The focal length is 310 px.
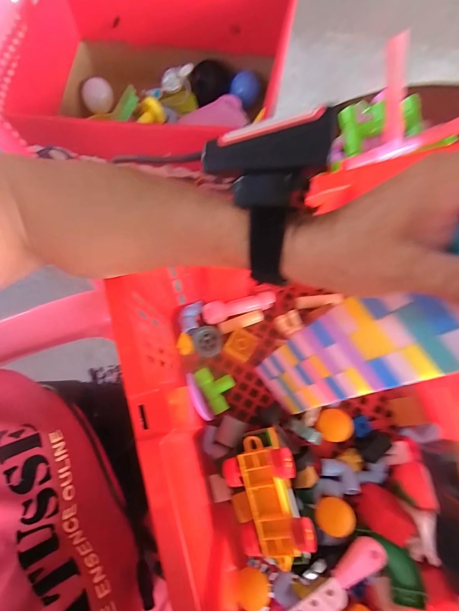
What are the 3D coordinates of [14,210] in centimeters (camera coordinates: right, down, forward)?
(-14.3, -5.9, 20.3)

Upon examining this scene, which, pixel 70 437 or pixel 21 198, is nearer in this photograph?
pixel 21 198

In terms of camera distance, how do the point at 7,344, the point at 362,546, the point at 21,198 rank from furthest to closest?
the point at 7,344 → the point at 362,546 → the point at 21,198

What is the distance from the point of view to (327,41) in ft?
4.236

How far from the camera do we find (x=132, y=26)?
1.931 feet

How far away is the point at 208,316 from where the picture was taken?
386 millimetres

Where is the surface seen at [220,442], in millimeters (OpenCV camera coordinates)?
(-12, 163, 335)

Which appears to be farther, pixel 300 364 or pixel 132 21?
pixel 132 21

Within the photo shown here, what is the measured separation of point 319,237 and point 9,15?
66.6 centimetres

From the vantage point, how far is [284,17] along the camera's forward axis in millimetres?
570

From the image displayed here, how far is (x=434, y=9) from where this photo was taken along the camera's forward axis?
4.593ft

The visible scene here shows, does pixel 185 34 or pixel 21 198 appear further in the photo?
pixel 185 34

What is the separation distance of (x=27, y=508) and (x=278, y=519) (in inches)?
8.46

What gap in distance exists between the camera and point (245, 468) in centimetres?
29.4

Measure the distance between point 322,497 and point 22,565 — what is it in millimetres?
287

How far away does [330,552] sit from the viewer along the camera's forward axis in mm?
302

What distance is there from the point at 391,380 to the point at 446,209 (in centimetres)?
12.4

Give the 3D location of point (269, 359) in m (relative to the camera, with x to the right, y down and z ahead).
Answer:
(0.042, 0.067, 0.346)

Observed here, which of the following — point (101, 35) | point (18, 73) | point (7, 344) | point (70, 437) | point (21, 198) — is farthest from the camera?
point (101, 35)

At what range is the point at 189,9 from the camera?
0.564 m

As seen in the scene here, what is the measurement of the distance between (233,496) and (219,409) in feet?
0.319

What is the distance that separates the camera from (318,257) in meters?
0.180

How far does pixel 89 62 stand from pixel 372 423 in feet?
2.636
